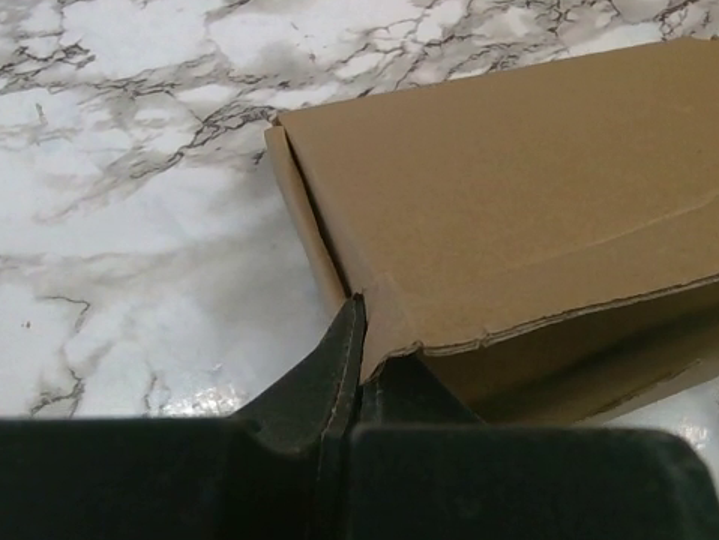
i need the depth for the surface at 661,279
(in millimetres) Number only.
109

i need the depth for the surface at 297,6
(in millimetres) Number only.
261

i need the depth for the surface at 246,306
(in millimetres) Number only.
220

i need the depth for the surface at 410,123
(in millimetres) Number only.
205

i need the depth for the surface at 173,494
(in millimetres) Number only.
33

i need the depth for the surface at 35,153
(in millimetres) Number only.
227

